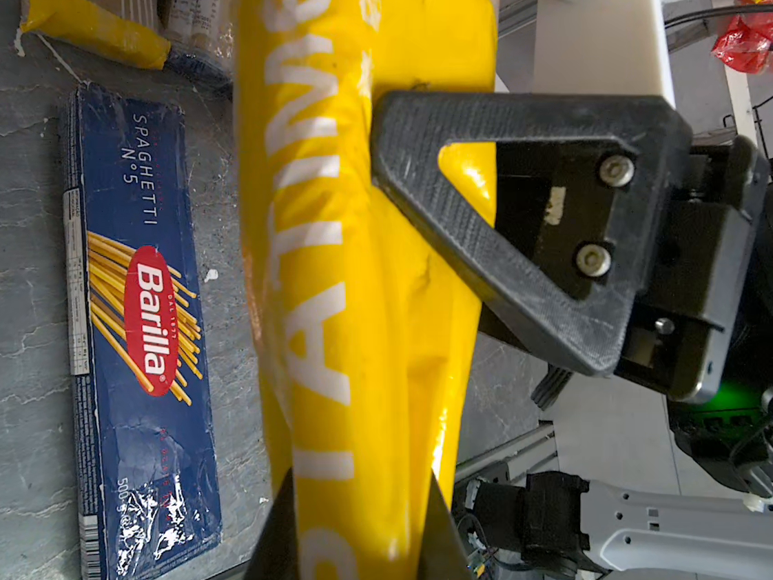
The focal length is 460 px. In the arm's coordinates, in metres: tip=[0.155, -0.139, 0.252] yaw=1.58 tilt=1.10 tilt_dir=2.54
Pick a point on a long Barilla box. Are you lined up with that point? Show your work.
Long Barilla box: pixel (147, 474)
Where the gripper would land if it went straight down: (7, 449)
Offset right in the image ≈ 0.060 m
Offset up in the image ≈ -0.014 m
Image right, in the arm's axes = (cos(yaw), sin(yaw)) = (cos(1.58), sin(1.58)) = (-0.009, 1.000)
Image up, in the arm's axes = (-sin(yaw), cos(yaw)) = (-1.000, -0.009)
Move = offset right · image right + offset up · image up = 0.060 · (-0.009, 1.000) + (-0.014) · (-1.000, -0.009) = (0.013, 0.060) m
New position = tip + move = (0.155, -0.139) + (0.013, 0.060) = (0.168, -0.079) m
Distance to move = √(0.013² + 0.060²) = 0.061 m
Lined up (within 0.02 m)? 0.061 ≥ 0.02, so no
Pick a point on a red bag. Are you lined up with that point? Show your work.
Red bag: pixel (767, 40)
Where the gripper would land if it went straight down: (7, 449)
Offset right in the image ≈ 0.331 m
Offset up in the image ≈ 0.255 m
Image right, in the arm's axes = (cos(yaw), sin(yaw)) = (cos(1.58), sin(1.58)) = (-0.009, 1.000)
Image up, in the arm's axes = (-sin(yaw), cos(yaw)) = (-1.000, -0.009)
Move = offset right · image right + offset up · image up = 0.331 · (-0.009, 1.000) + 0.255 · (-1.000, -0.009) = (-0.258, 0.329) m
New position = tip + move = (0.155, -0.139) + (-0.258, 0.329) = (-0.103, 0.190) m
Distance to move = √((-0.258)² + 0.329²) = 0.418 m
Lined up (within 0.02 m)? 0.418 ≥ 0.02, so no
